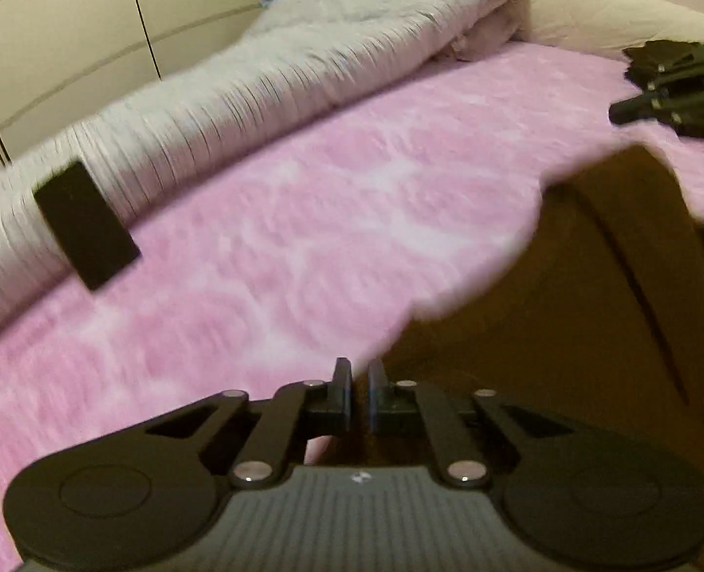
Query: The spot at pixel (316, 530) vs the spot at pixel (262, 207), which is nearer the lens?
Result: Closer: the spot at pixel (316, 530)
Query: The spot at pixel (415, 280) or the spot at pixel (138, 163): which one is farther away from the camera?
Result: The spot at pixel (138, 163) is further away.
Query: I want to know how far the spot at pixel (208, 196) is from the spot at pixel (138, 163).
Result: I get 4 inches.
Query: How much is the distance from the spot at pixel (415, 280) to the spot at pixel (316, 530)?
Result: Best guess: 8 inches.
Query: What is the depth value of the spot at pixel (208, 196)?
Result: That's 16 inches.
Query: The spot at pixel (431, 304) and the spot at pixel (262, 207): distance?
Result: About 9 inches, straight-line.
